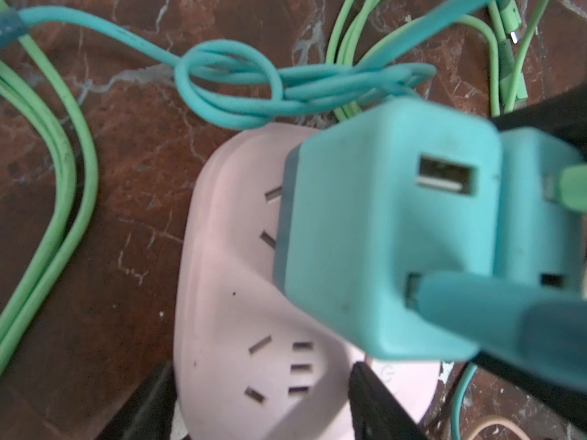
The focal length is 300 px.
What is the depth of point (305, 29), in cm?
12.5
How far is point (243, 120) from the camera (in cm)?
7.8
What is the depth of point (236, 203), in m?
0.084
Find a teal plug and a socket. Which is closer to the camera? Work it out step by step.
Teal plug: at (393, 183), depth: about 4.6 cm
Socket: at (263, 365), depth: about 8.6 cm
Depths: 4.6 < 8.6
Answer: teal plug
